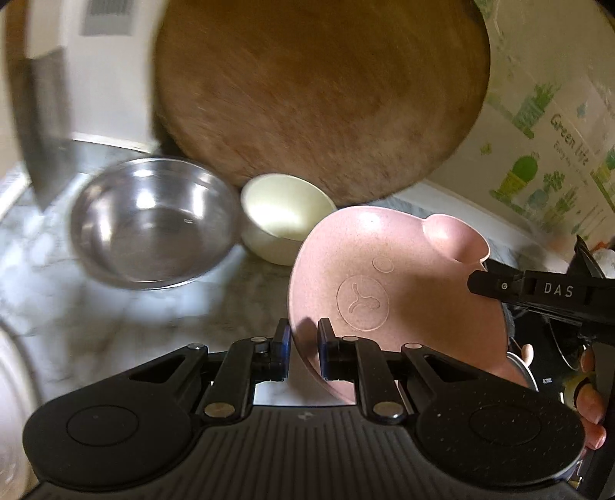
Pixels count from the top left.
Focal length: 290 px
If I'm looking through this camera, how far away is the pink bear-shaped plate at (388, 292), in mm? around 212 mm
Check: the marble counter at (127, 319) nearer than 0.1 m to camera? no
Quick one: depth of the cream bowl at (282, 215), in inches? around 15.2 in
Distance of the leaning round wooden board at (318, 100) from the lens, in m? around 0.280 m
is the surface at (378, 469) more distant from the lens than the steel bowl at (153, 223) no
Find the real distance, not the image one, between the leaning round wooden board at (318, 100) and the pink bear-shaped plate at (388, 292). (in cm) around 21.2 cm
